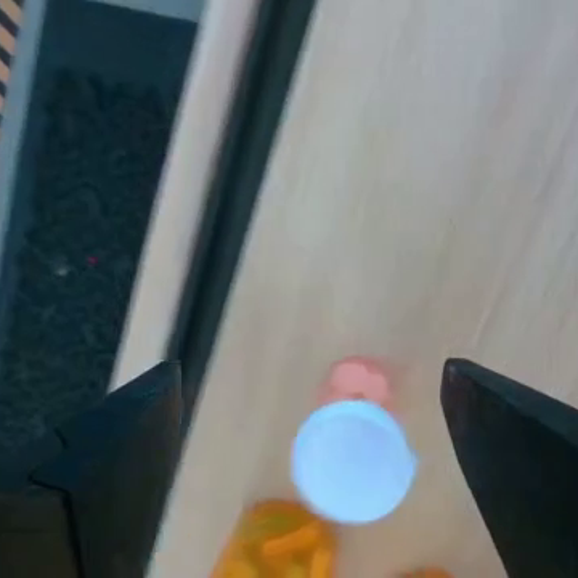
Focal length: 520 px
From the camera, how far is the white cap? (in inches) Answer in JSON. Answer: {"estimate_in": 4.4}
What would you say the width of the white cap is? (in inches) Answer in JSON. Answer: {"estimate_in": 1.0}
